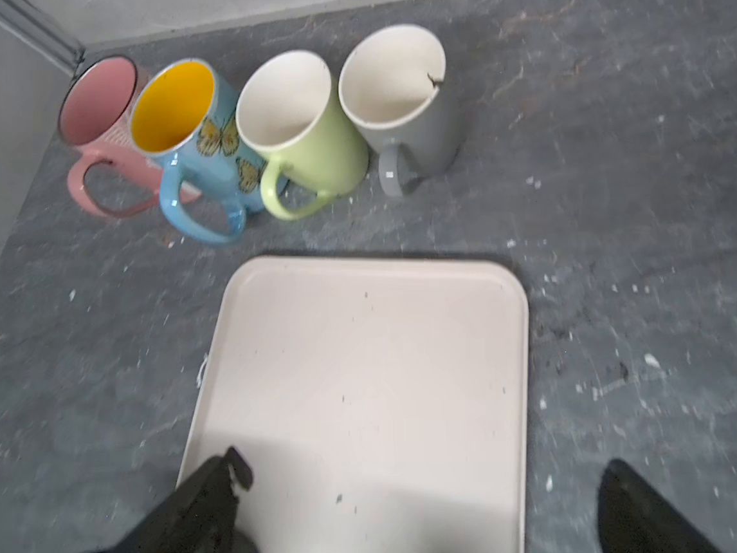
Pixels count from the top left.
Prompt: Should an alarm that triggers when the light green mug near (330, 163) is left of the gripper in the camera view stay silent?
Response: no

Prompt: If a gripper meant to grasp the rightmost of the blue mug near (181, 112) or the grey mug near (425, 110) in the image slipped onto the other one, which did it end up grasping?
Response: the blue mug

Prompt: To close the horizontal gap between the blue mug near (181, 112) and the gripper by moving only the blue mug near (181, 112), should it be shifted right or left?
Response: right

Prompt: For an observer opposite the camera and looking at it, does the handle near (271, 177) appear to the left of the grey mug near (425, 110)?
Response: no

